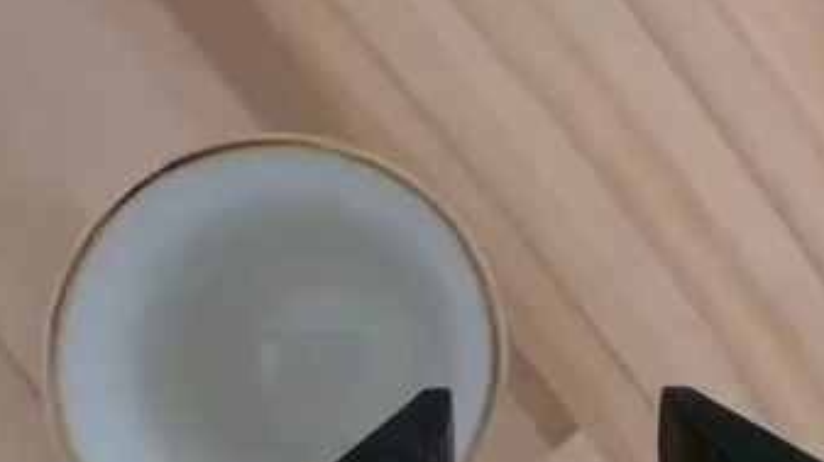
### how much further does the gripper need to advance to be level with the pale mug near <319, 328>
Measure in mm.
About 156mm, forward only.

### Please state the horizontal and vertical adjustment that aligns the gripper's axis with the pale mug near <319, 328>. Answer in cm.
Move 7.3cm left and 5.7cm down.

